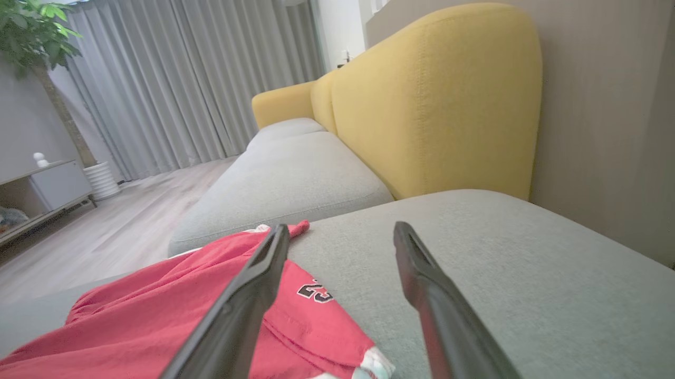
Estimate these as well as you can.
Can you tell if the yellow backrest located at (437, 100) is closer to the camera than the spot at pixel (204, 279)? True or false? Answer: false
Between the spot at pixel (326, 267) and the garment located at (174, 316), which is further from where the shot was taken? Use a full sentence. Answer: Of the garment located at (174, 316) and the spot at pixel (326, 267), the more distant from the viewpoint is the spot at pixel (326, 267).
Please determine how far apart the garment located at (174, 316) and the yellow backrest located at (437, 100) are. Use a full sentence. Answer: The distance separating the garment located at (174, 316) and the yellow backrest located at (437, 100) is roughly 21.4 in.
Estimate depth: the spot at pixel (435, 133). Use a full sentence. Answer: The spot at pixel (435, 133) appears at a camera distance of 21.2 in.
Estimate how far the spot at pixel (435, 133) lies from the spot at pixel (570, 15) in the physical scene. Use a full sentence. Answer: The direct distance between the spot at pixel (570, 15) and the spot at pixel (435, 133) works out to 12.7 in.
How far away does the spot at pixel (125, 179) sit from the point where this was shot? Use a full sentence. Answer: From the viewpoint of this photo, the spot at pixel (125, 179) is 132.0 in away.
